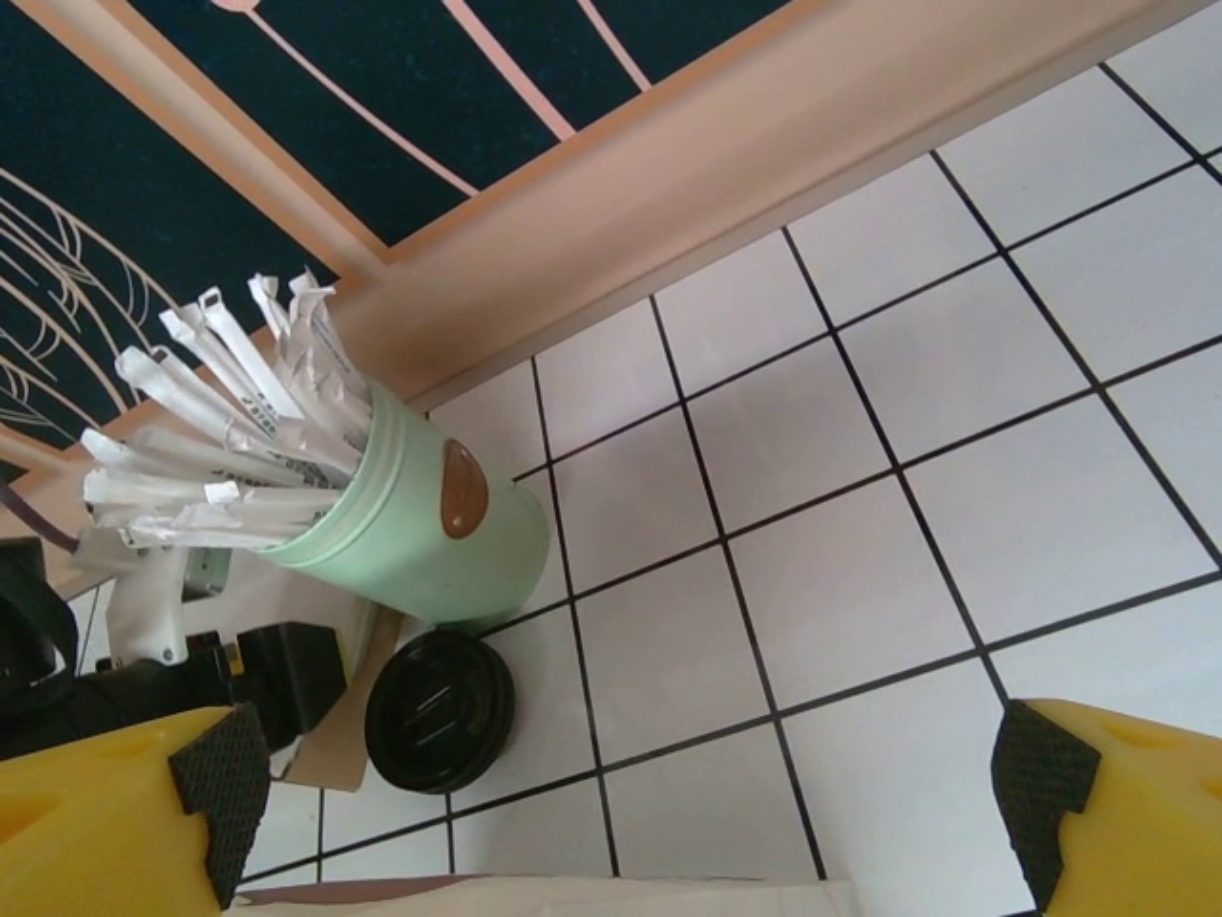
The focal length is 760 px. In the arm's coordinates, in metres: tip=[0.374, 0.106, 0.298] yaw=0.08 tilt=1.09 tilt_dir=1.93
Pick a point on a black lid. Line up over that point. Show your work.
Black lid: pixel (442, 711)
Spot straight below the gripper: (956, 874)
Error right in the image ≈ -0.260 m
Error up in the image ≈ 0.094 m
Image right, in the arm's axes = (cos(yaw), sin(yaw)) = (cos(0.08), sin(0.08)) = (0.997, 0.080)
Image up, in the arm's axes = (-sin(yaw), cos(yaw)) = (-0.080, 0.997)
Move = error right * image right + error up * image up = -0.260 * (0.997, 0.080) + 0.094 * (-0.080, 0.997) = (-0.267, 0.073) m
Target = tip + move = (0.374, 0.106) + (-0.267, 0.073) = (0.107, 0.179) m
Length of the move = sqrt((-0.267)^2 + 0.073^2) = 0.277 m
Already lined up (within 0.02 m)? 0.277 >= 0.02, so no
